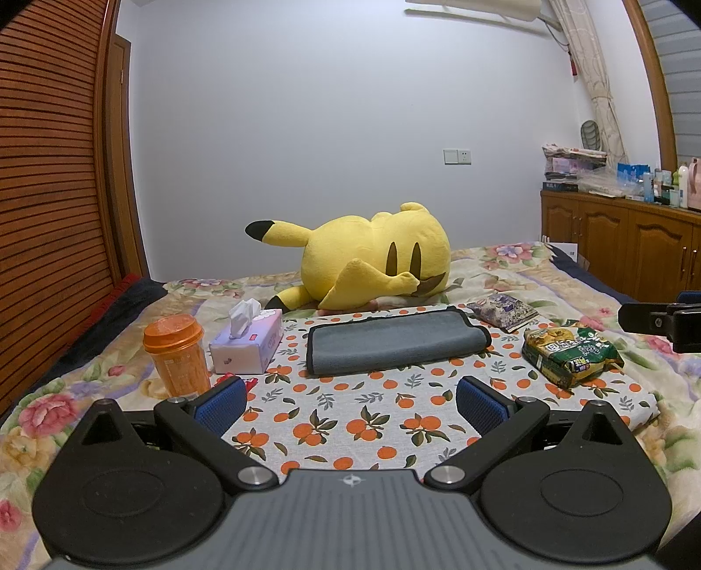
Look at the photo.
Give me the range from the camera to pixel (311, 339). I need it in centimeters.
58.4 centimetres.
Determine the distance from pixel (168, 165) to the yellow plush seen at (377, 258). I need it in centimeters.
160.1 centimetres.
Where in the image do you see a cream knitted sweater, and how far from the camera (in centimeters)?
Not in this picture.
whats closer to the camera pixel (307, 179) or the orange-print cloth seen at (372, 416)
The orange-print cloth seen at (372, 416).
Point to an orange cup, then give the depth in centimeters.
(177, 355), 34.2 centimetres
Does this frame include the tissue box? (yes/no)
Yes.
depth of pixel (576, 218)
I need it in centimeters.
146.6 centimetres.
